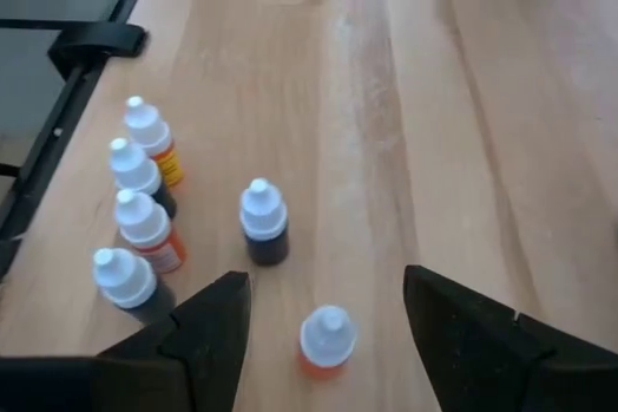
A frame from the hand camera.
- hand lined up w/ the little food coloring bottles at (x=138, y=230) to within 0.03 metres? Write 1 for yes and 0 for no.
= 0
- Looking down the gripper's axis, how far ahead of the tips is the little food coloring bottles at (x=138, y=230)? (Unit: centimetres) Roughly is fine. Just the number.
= 3
